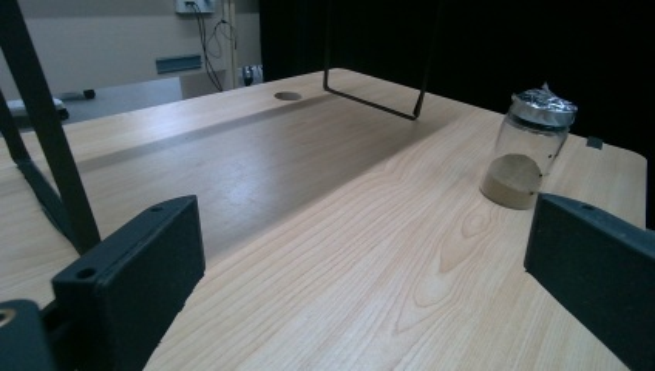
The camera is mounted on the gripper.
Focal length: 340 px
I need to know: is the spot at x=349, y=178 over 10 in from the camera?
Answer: yes
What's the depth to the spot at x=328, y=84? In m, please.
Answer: About 0.764 m.
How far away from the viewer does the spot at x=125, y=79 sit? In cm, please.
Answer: 151.9 cm from the camera.
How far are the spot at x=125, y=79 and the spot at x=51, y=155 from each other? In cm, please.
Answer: Just about 159.0 cm.
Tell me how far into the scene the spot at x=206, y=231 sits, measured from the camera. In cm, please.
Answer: That's 32.1 cm.
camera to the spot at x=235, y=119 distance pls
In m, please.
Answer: It's roughly 0.551 m from the lens.
